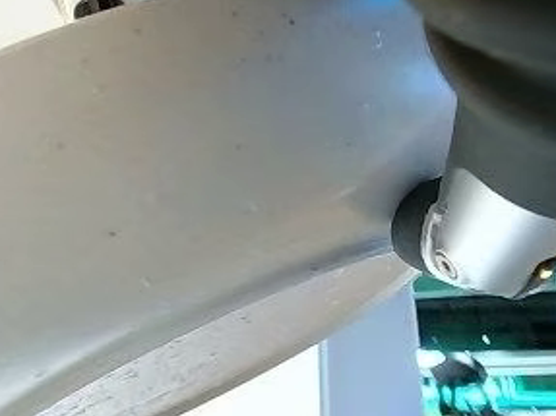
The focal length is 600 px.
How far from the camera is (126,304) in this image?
91 millimetres

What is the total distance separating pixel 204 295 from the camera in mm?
97

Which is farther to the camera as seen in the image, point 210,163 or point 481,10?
point 210,163

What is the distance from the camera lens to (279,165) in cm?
9.5

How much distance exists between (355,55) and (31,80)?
50 mm

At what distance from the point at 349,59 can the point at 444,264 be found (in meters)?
0.04

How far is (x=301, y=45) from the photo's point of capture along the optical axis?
95mm

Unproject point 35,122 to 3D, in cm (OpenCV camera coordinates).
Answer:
(-3.5, -1.2, 8.5)

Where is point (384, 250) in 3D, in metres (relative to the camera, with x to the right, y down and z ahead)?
(0.020, 0.008, 0.119)

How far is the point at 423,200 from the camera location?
0.11m

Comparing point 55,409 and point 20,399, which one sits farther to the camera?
point 55,409

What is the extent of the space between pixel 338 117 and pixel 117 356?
5.3 centimetres

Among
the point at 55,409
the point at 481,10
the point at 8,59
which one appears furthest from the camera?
the point at 55,409

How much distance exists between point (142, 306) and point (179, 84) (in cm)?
3.4

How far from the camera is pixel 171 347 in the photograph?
21.0cm

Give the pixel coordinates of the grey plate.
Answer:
(37, 275)

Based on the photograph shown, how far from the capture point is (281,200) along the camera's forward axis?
0.10 m

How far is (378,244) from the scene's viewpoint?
0.372 feet
